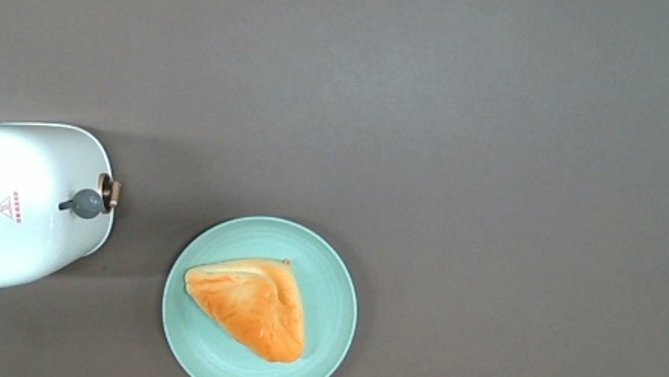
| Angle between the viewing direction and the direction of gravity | 7 degrees |
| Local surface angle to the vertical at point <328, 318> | 79 degrees |
